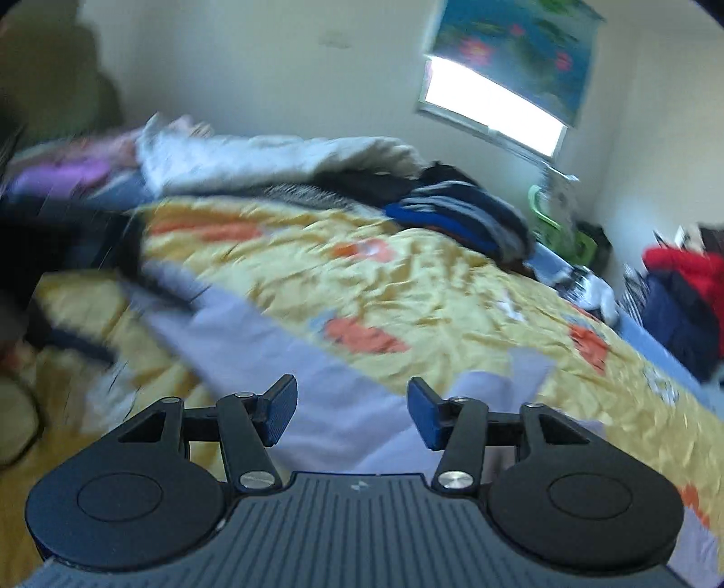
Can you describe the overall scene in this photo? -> The photo shows a bedroom with a patterned yellow cover spread over a bed and a pale purple cloth lying on it. Piles of clothes and fabric sit around the far side, in front of pale walls. Black gripper parts are visible at the bottom and left edges.
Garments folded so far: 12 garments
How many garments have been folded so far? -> 12 garments
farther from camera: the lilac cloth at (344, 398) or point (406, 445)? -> The lilac cloth at (344, 398)
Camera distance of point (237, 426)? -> 7.5 centimeters
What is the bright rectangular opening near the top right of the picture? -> It is a window.
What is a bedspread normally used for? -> It is used to cover a bed.
